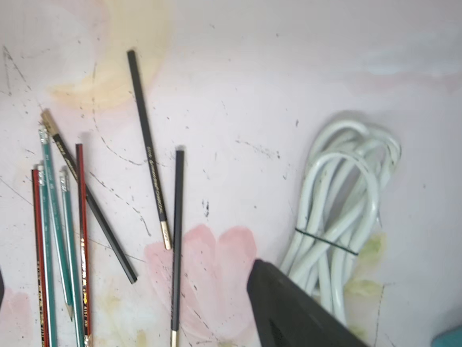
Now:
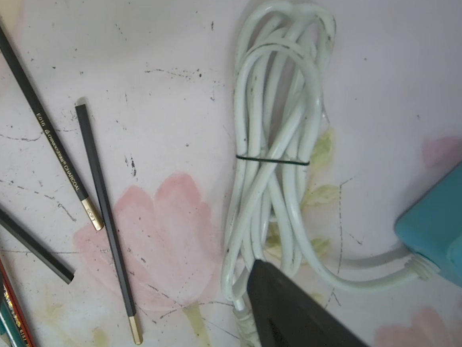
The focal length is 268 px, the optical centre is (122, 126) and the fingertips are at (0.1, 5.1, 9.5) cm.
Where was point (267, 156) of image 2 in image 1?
[322, 237]
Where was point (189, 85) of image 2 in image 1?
[268, 161]
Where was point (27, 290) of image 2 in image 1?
[97, 277]
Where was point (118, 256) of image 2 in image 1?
[177, 277]
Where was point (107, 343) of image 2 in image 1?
out of view
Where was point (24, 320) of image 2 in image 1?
[89, 299]
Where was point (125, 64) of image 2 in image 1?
[222, 131]
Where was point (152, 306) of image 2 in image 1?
[192, 330]
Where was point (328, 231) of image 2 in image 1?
[365, 322]
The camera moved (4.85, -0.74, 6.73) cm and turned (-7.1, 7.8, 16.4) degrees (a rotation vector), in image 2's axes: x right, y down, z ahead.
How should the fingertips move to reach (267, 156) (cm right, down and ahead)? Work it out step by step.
Match in image 1: (322, 237)
Lens distortion: small
Corrected for the turn = (322, 237) rotated by (7.1, -7.8, -16.4) degrees = (281, 144)
Shift in x = 281 - 267 = 14 px
Pixels from centre = 281 - 122 = 159 px
Depth = (focal length * move right - pixels from centre * move ahead) / shift = (268 * 4.85 - 159 * 6.73) / 14 = (1299.8 - 1070.07) / 14 = 229.73 / 14 = 16.4 cm
Right of the camera = (x - centre x) * depth / focal length = (267 - 122) * 16.4 / 268 = 8.9 cm
Down from the camera = (y - centre y) * depth / focal length = (156 - 126) * 16.4 / 268 = 1.8 cm
Offset = (right, down, depth) - fingertips = (8.9, 1.8, 16.4) - (0.1, 5.1, 9.5) = (8.8, -3.3, 6.9) cm
Would the fingertips close on that exact spot? no
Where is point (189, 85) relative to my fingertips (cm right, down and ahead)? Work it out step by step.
Match in image 1: (268, 161)
Lens distortion: small
Corrected for the turn = (268, 161) rotated by (7.1, -7.8, -16.4) degrees = (223, 92)
Shift in x = 223 - 189 = 34 px
Pixels from centre = 223 - 122 = 101 px
Depth = (focal length * move right - pixels from centre * move ahead) / shift = (268 * 4.85 - 101 * 6.73) / 34 = (1299.8 - 679.73) / 34 = 620.07 / 34 = 18.2 cm
Right of the camera ≈ 4.5 cm
Down from the camera ≈ -2.6 cm
Offset = (right, down, depth) - fingertips = (4.5, -2.6, 18.2) - (0.1, 5.1, 9.5) = (4.4, -7.7, 8.7) cm
Would the fingertips close on that exact spot? no
